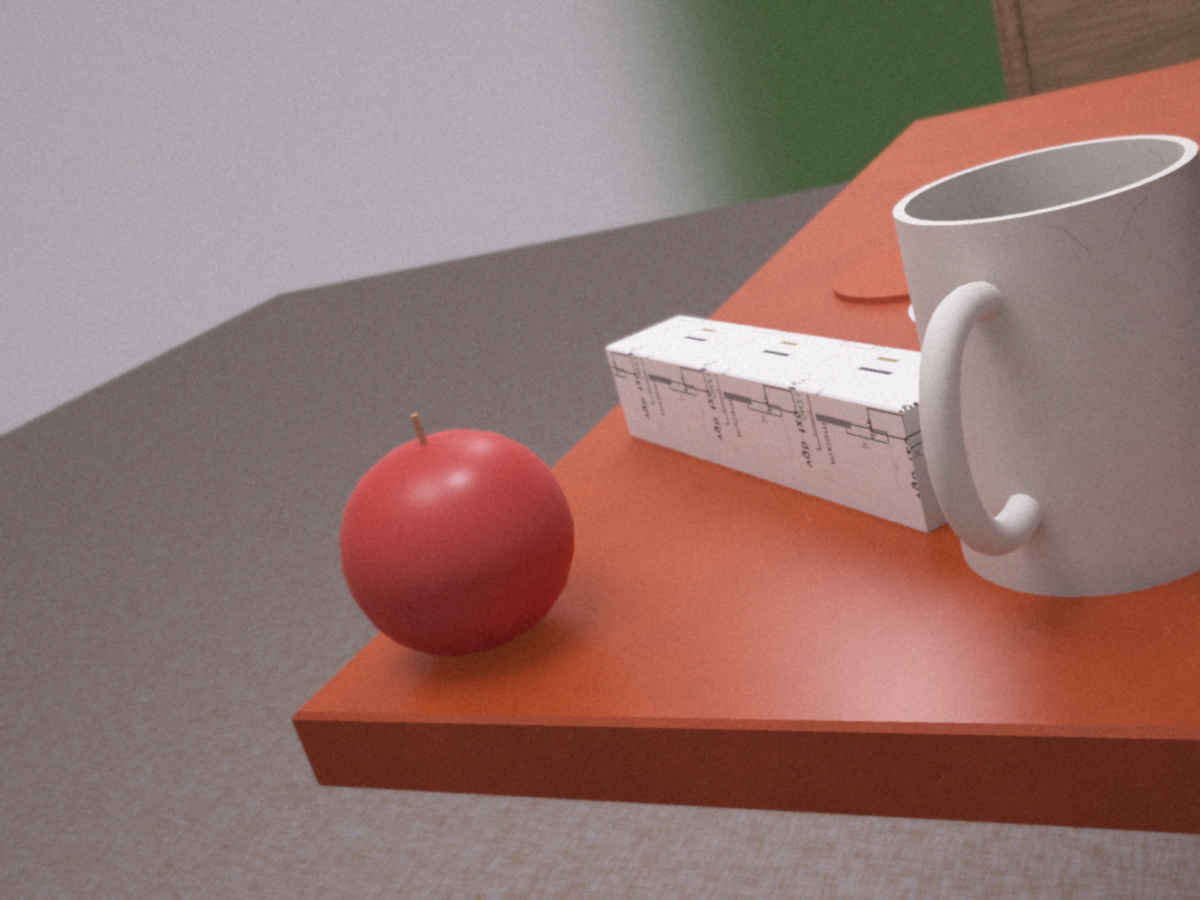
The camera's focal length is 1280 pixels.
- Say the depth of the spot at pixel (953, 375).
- 12.2 inches.
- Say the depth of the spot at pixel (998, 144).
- 38.0 inches.
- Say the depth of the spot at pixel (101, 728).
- 89.7 inches.
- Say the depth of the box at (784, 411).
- 17.8 inches.
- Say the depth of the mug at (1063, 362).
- 12.8 inches.
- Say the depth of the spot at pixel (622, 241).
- 206.3 inches.
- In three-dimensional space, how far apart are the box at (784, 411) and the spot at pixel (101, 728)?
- 83.5 inches.
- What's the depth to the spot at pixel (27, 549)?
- 136.9 inches.
